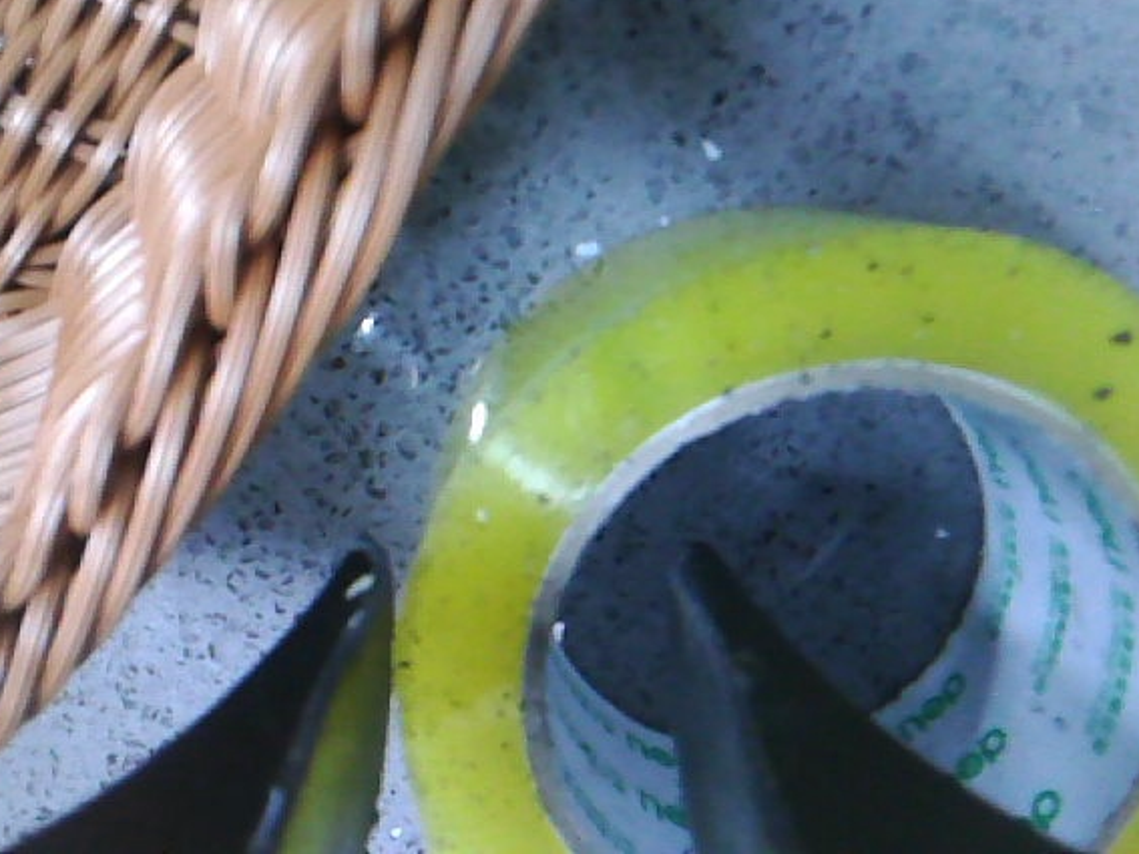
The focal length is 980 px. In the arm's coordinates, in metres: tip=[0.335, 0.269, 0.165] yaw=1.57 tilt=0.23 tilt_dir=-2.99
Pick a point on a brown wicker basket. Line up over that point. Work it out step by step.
Brown wicker basket: pixel (165, 111)
Going straight down, the gripper lands at: (529, 617)
Offset right in the picture ~ -0.043 m
Offset up in the picture ~ 0.062 m
Picture right, in the arm's axes = (cos(yaw), sin(yaw)) = (cos(1.57), sin(1.57)) = (0.001, 1.000)
Picture up, in the arm's axes = (-sin(yaw), cos(yaw)) = (-1.000, 0.001)
Move = offset right * picture right + offset up * picture up = -0.043 * (0.001, 1.000) + 0.062 * (-1.000, 0.001) = (-0.062, -0.043) m
Goal = tip + move = (0.335, 0.269) + (-0.062, -0.043) = (0.273, 0.226) m
Length of the move = sqrt((-0.062)**2 + (-0.043)**2) = 0.075 m
Lined up already (within 0.02 m)? 0.075 >= 0.02, so no
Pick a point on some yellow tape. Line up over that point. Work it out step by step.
Yellow tape: pixel (710, 306)
Going straight down, the gripper lands at: (529, 617)
Offset right in the picture ~ 0.022 m
Offset up in the picture ~ 0.037 m
Picture right, in the arm's axes = (cos(yaw), sin(yaw)) = (cos(1.57), sin(1.57)) = (0.001, 1.000)
Picture up, in the arm's axes = (-sin(yaw), cos(yaw)) = (-1.000, 0.001)
Move = offset right * picture right + offset up * picture up = 0.022 * (0.001, 1.000) + 0.037 * (-1.000, 0.001) = (-0.037, 0.022) m
Goal = tip + move = (0.335, 0.269) + (-0.037, 0.022) = (0.298, 0.291) m
Length of the move = sqrt((-0.037)**2 + 0.022**2) = 0.043 m
Lined up already (within 0.02 m)? 0.043 >= 0.02, so no
